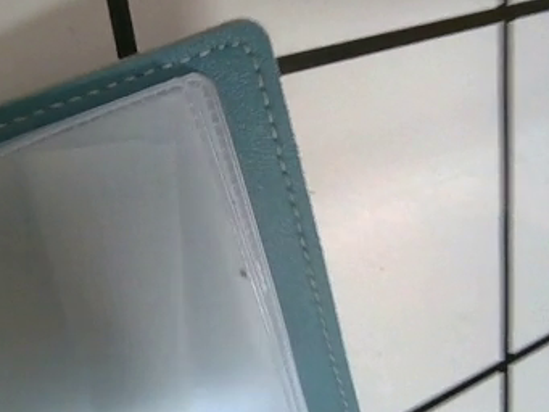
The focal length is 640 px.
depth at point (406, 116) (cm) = 15.4
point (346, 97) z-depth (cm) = 14.3
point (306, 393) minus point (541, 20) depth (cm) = -3.7
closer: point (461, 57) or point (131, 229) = point (131, 229)
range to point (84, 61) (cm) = 10.8
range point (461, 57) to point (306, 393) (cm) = 8.7
